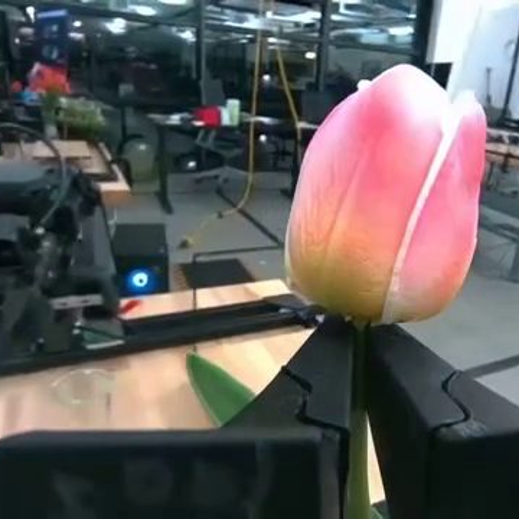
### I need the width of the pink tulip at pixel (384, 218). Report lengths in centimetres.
Roughly 3.8 centimetres.

